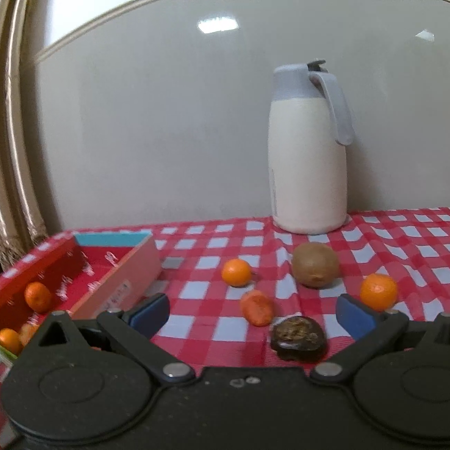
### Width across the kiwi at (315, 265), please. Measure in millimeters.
It measures about 51mm.

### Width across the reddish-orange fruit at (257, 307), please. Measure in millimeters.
It measures about 29mm.

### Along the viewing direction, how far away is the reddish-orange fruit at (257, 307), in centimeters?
22.0cm or so.

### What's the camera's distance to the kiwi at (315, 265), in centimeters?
It's roughly 25.4cm from the lens.

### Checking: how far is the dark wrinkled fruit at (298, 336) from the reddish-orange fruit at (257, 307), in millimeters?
Straight line: 53mm.

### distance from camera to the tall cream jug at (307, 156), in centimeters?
Estimated at 34.2cm.

